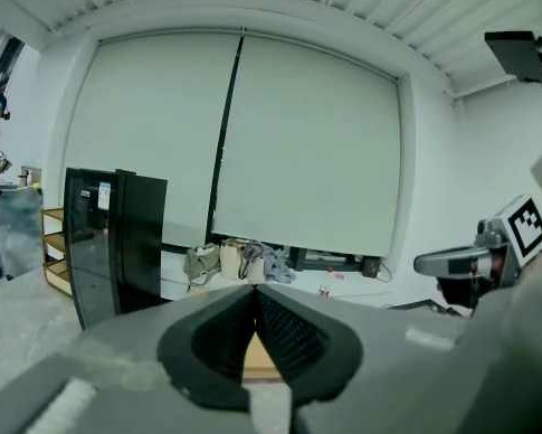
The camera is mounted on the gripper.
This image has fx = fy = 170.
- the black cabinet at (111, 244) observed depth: 0.49 m.
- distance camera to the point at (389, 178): 1.49 m.
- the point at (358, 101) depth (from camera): 1.31 m.
